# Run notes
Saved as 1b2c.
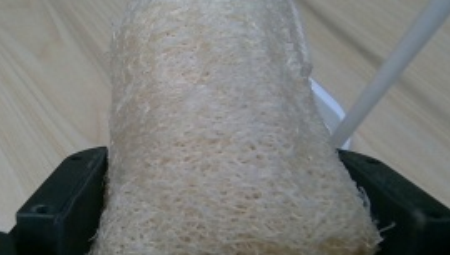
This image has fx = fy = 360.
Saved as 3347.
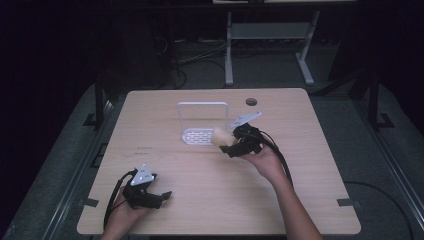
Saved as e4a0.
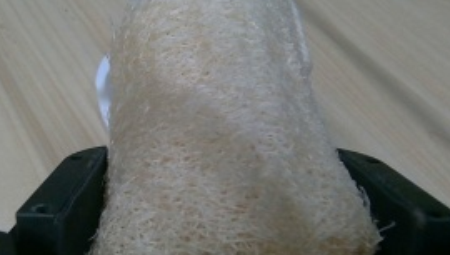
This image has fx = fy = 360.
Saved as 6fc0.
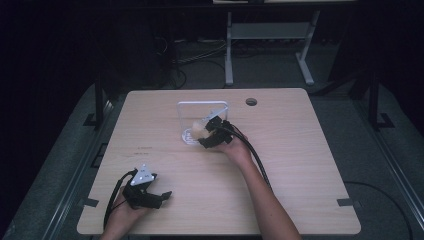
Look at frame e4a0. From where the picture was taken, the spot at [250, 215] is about 64 millimeters away.
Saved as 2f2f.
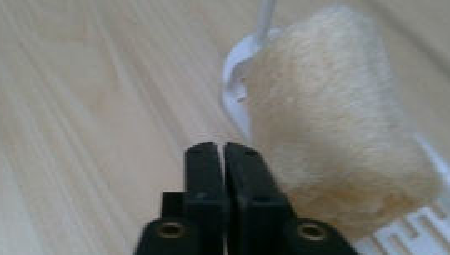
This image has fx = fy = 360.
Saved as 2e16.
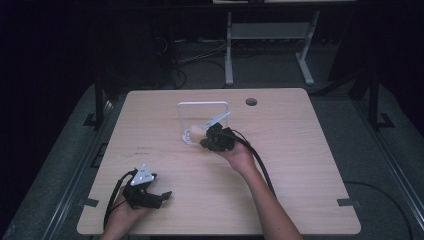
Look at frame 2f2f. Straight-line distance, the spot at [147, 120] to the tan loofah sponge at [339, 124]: 102 millimeters.
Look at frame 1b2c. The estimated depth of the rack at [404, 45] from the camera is 130 millimeters.
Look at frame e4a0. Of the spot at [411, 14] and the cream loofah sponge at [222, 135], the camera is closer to the cream loofah sponge at [222, 135].
